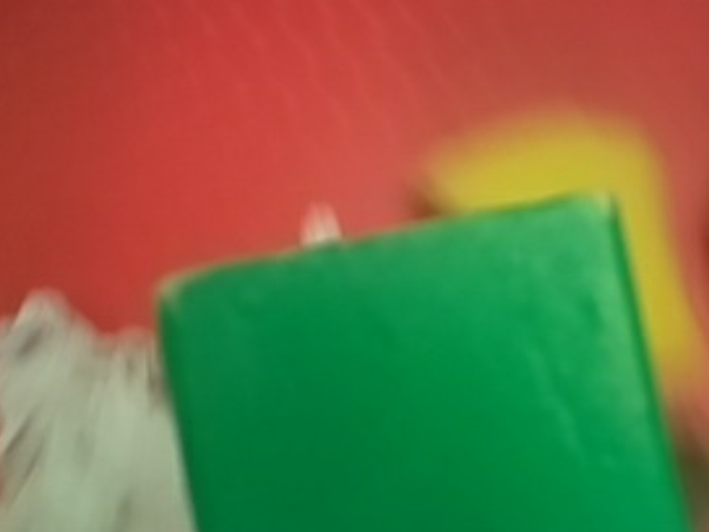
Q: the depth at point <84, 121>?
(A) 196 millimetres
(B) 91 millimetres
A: A
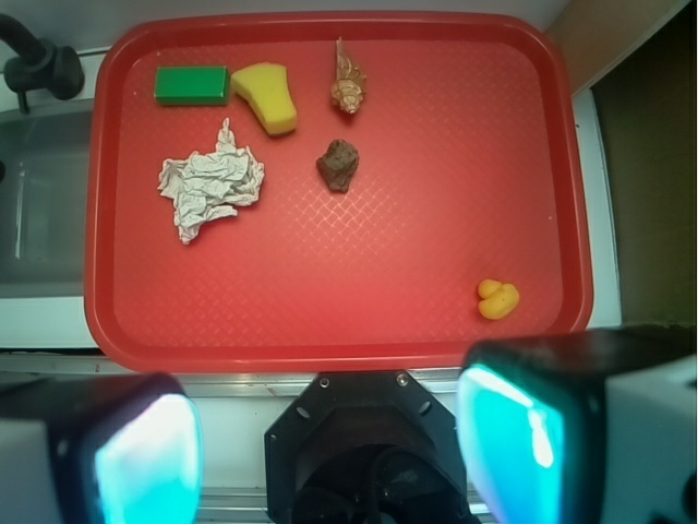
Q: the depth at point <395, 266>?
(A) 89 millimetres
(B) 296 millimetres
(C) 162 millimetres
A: B
